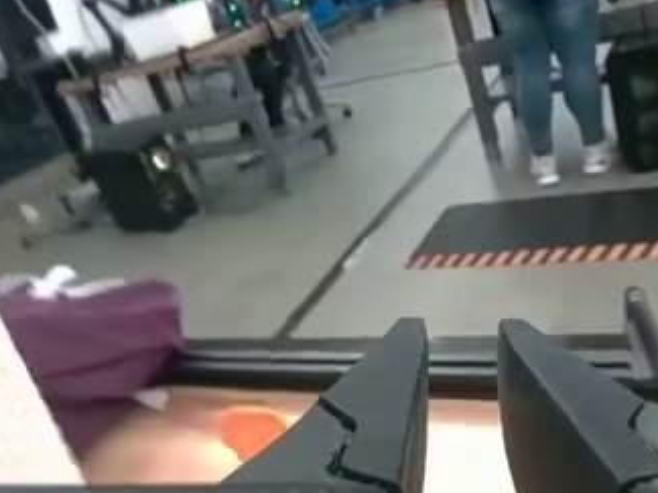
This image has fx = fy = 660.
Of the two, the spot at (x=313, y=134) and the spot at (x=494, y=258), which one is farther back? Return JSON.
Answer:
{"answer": "spot at (x=313, y=134)"}
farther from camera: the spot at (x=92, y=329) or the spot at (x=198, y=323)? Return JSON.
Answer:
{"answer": "spot at (x=198, y=323)"}
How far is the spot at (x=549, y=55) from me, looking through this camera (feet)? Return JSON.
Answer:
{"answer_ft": 8.1}
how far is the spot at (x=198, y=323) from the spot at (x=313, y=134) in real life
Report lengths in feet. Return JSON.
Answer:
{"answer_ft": 6.0}
